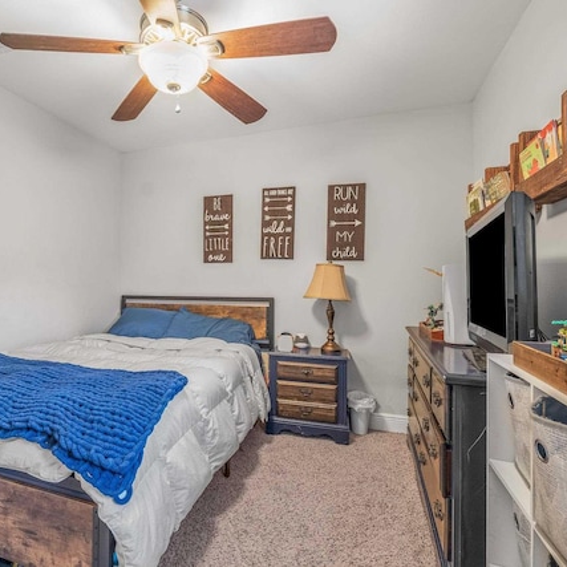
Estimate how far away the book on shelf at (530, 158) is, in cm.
146.3
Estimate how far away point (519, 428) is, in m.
1.05
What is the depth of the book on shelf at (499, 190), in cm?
183.7
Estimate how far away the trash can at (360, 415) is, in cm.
293.8
